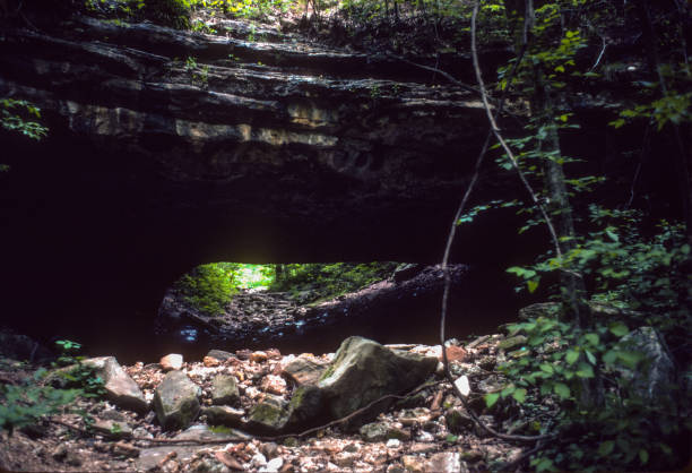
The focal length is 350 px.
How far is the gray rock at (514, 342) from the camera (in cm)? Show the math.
Opposite edges: (499, 344), (526, 340)
Physical size ≈ 33.3 cm
Size in the image = sqrt((526 - 499)^2 + (344 - 340)^2) = 27 px
Distance = focal length * physical size / size in the image = 350 * 33.3 / 27 = 431.7 cm
